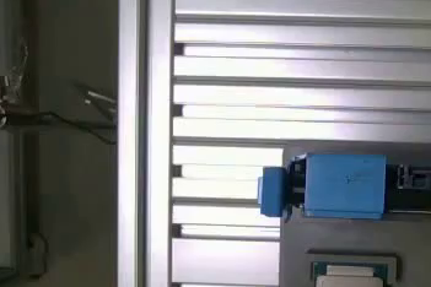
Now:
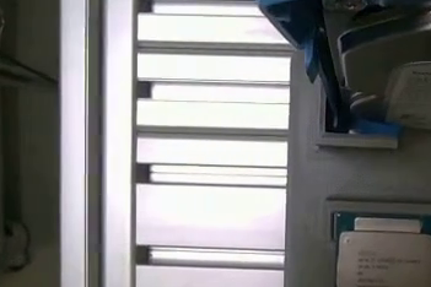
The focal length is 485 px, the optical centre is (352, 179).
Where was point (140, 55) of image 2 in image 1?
[175, 147]
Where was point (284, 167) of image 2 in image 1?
[277, 227]
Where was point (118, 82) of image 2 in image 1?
[159, 166]
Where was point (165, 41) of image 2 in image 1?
[193, 136]
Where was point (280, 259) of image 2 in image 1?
out of view
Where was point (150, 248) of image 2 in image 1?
[181, 284]
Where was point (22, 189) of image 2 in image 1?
[41, 204]
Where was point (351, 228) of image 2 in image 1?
[325, 273]
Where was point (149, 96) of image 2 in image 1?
[181, 175]
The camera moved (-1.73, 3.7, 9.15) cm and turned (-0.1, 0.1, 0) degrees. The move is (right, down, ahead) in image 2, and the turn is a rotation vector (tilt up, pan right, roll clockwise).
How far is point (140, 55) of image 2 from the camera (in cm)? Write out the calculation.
Match in image 1: (175, 147)
Lens distortion: small
Corrected for the turn = (175, 147) rotated by (0.1, -0.1, 0) degrees = (174, 146)
Parallax in y = 146 - 55 = 91 px
Pixels from centre = 146 - 179 = -33 px
Depth = (focal length * move down - pixels from centre * move ahead) / parallax = (485 * 3.7 - (-33) * 9.15) / 91 = (1794.5 - (-301.95)) / 91 = 2096.45 / 91 = 23.0 cm
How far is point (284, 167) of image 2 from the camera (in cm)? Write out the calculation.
Match in image 1: (277, 227)
Lens distortion: small
Corrected for the turn = (277, 227) rotated by (0.1, -0.1, 0) degrees = (276, 226)
Parallax in y = 226 - 167 = 59 px
Pixels from centre = 226 - 179 = 47 px
Depth = (focal length * move down - pixels from centre * move ahead) / parallax = (485 * 3.7 - 47 * 9.15) / 59 = (1794.5 - 430.05) / 59 = 1364.45 / 59 = 23.1 cm
